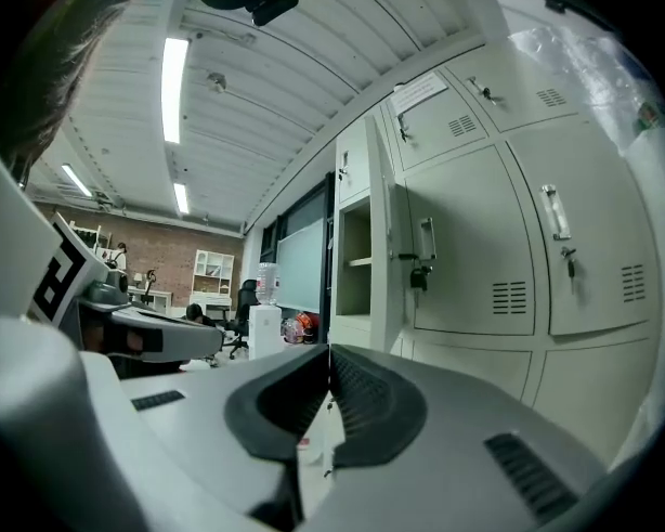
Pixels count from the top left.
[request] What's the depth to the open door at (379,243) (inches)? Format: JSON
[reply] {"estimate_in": 8.1}
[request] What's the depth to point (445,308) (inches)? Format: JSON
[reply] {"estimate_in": 12.4}
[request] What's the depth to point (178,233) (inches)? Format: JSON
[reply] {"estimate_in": 129.4}
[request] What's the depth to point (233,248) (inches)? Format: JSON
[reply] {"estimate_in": 162.2}
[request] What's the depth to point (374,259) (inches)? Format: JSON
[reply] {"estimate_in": 8.1}
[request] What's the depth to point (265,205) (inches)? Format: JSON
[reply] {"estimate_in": 117.7}
